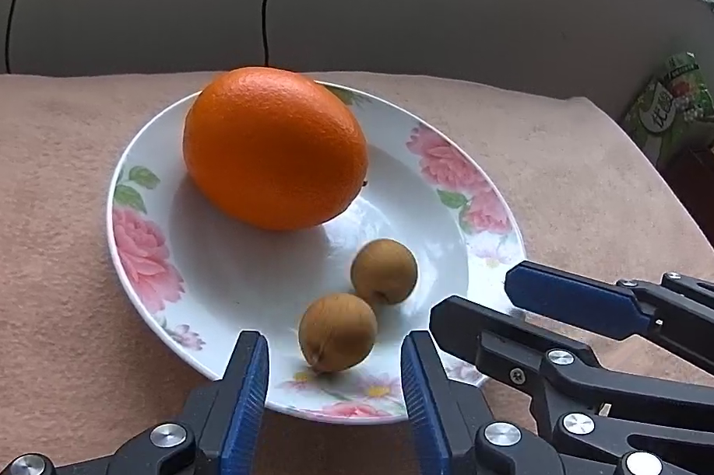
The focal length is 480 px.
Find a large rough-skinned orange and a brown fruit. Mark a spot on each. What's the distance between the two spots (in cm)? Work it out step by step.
Large rough-skinned orange: pixel (272, 144), depth ~ 17.4 cm
Brown fruit: pixel (337, 330), depth ~ 14.4 cm
Offset across the image ~ 6.6 cm
Depth offset = 17.4 - 14.4 = 3.0 cm
Straight-line distance = sqrt(offset across the image**2 + depth offset**2) = sqrt(6.6**2 + 3.0**2) = 7.2 cm
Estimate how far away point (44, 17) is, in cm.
32.2
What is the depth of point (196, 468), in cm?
7.3
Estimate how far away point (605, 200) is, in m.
0.324
